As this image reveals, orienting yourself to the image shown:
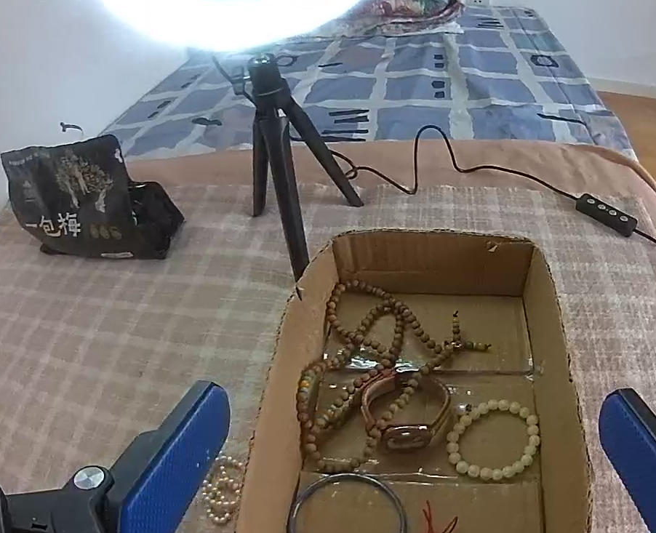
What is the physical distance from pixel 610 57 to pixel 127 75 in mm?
1573

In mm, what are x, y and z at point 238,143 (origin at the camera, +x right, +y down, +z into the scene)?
(-140, -183, 653)

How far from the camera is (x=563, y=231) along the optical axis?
394 mm

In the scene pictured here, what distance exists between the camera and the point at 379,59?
875mm

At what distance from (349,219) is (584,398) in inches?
11.31

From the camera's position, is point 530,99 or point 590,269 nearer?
point 590,269

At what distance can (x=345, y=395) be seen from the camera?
0.288 meters

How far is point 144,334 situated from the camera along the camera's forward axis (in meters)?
0.389

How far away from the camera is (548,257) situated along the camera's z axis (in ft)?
1.231

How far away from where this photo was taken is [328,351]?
1.103 ft

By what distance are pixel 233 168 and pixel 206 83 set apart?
479mm

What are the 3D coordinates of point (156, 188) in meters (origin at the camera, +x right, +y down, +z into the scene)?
(-0.187, -0.081, 0.453)

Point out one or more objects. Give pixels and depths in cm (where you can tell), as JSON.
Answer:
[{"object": "cream bead bracelet", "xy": [497, 440]}, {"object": "watch", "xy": [406, 416], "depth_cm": 28.6}, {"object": "wooden bead strand", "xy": [363, 331]}, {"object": "cardboard box", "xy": [574, 404], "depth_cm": 21.3}, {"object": "dark bangle", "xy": [347, 524]}]

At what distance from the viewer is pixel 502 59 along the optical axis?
829 mm

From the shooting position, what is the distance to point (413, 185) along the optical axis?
48.9 centimetres

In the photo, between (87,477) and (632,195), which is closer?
(87,477)

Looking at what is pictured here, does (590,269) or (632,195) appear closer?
(590,269)

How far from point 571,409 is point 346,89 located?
2.279 feet
